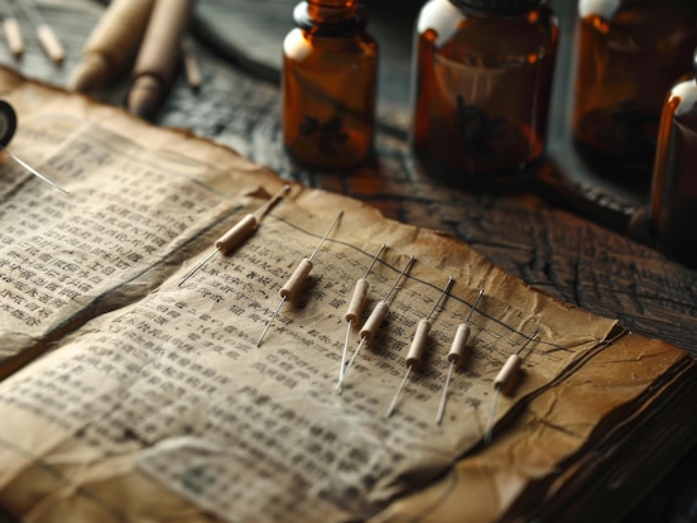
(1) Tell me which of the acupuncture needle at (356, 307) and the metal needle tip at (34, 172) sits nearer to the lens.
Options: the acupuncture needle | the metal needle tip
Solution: the acupuncture needle
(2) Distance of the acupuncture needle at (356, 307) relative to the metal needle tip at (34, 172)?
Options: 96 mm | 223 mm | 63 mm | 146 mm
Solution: 146 mm
